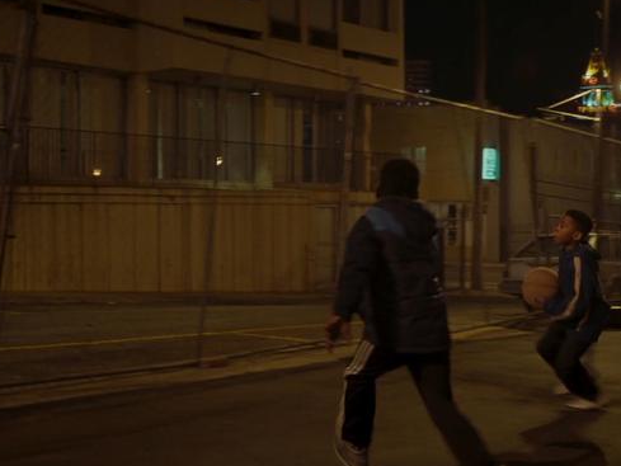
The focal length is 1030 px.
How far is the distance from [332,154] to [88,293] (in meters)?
6.43

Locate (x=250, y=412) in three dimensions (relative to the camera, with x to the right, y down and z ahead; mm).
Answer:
(-424, 1278, 7359)

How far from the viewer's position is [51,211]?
19.1 m

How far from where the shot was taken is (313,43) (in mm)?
27284

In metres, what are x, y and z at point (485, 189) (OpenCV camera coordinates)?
(4.25, -1.05, 24.71)

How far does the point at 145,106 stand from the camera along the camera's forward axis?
74.7ft

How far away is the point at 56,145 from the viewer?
19728 millimetres

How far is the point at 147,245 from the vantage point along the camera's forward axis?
66.0 ft

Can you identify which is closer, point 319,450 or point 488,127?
point 319,450

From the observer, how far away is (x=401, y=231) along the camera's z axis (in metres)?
5.20

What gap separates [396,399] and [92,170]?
13.6 metres

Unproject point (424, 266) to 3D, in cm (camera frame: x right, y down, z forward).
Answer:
(58, 17, 520)

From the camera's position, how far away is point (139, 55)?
22.6 m

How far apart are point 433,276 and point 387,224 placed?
358 mm

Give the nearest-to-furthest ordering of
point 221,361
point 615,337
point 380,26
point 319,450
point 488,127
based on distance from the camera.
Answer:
point 319,450
point 221,361
point 615,337
point 488,127
point 380,26

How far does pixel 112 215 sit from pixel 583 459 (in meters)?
14.9

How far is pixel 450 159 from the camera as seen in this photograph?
3067 cm

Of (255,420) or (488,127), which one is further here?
(488,127)

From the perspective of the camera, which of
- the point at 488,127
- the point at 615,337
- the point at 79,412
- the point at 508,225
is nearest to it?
the point at 79,412

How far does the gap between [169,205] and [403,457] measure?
14.9 metres

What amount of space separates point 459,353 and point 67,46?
13728 mm

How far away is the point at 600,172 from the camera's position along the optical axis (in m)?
12.9

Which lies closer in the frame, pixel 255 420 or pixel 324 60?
pixel 255 420
